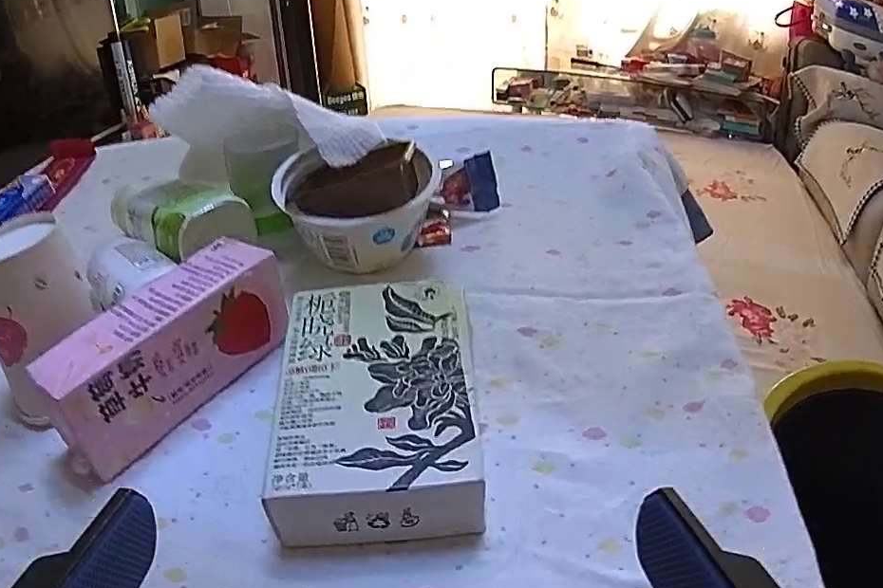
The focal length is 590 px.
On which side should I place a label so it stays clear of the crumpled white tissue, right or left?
right
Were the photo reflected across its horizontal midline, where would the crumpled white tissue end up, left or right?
left
